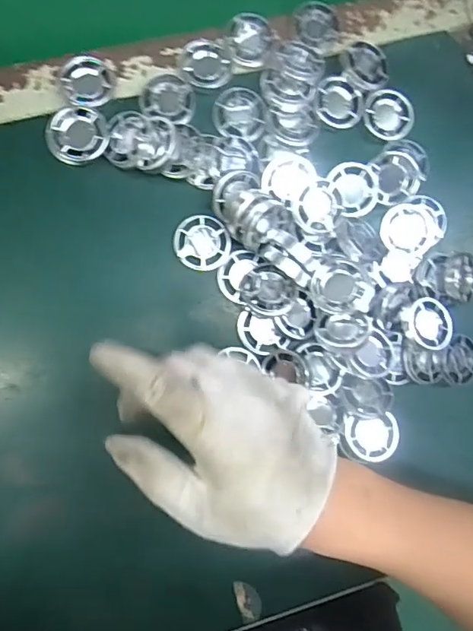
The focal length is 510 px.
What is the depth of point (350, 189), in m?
0.37
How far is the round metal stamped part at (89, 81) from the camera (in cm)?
36.8
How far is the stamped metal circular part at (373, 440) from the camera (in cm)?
36.6
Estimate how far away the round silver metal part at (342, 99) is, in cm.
38.3
